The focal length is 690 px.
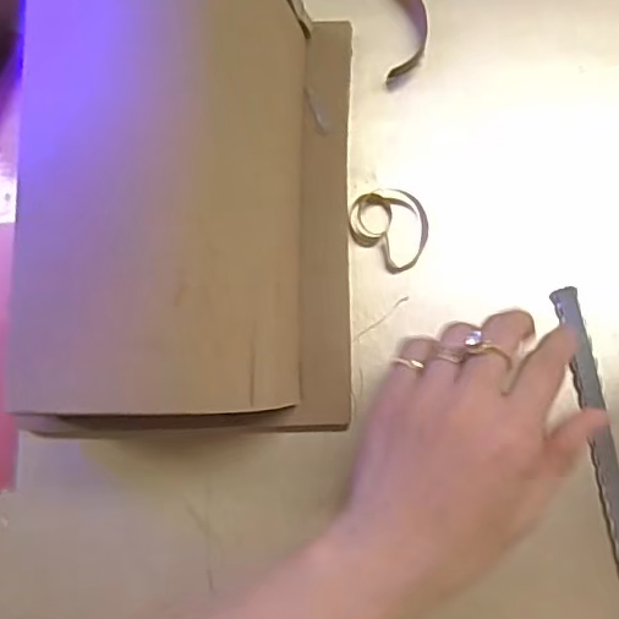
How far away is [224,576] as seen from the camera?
1.121ft

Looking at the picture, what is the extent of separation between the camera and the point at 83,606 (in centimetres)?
33.7

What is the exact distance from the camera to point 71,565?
1.125 ft

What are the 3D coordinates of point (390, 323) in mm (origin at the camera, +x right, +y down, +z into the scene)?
(43, 7, 350)

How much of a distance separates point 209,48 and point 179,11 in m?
0.018

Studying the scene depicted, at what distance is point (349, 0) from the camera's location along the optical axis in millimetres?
369

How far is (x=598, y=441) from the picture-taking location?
13.00 inches

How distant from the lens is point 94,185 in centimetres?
26.0

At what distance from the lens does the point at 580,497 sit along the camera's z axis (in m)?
0.329

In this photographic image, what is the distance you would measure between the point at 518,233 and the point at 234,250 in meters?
0.155

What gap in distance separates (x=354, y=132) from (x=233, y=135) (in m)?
0.096

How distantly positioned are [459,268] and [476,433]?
0.377ft

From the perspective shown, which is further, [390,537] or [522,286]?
[522,286]

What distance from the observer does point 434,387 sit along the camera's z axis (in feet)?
0.911

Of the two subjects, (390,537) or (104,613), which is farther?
(104,613)

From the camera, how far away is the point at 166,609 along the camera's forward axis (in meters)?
0.334

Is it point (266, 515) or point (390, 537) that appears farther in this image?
point (266, 515)

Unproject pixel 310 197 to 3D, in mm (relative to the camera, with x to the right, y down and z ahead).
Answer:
(2, -57, 351)

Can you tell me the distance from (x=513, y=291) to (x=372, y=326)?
0.074 meters

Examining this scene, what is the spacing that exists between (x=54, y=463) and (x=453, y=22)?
1.008ft

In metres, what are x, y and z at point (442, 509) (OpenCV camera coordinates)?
(0.052, 0.077, 0.260)
